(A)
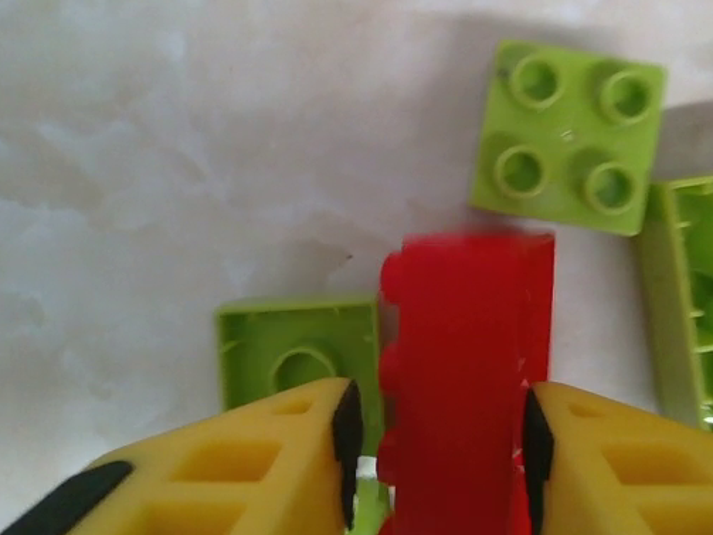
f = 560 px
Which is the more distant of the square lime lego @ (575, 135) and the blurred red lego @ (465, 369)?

The square lime lego

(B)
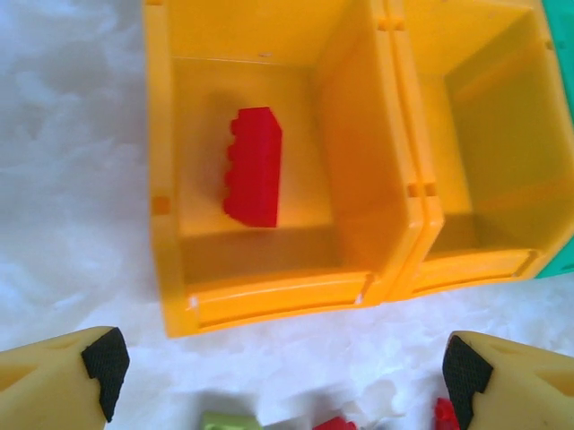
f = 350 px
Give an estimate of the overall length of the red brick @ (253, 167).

7 centimetres

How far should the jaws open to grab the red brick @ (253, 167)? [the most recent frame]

3 centimetres

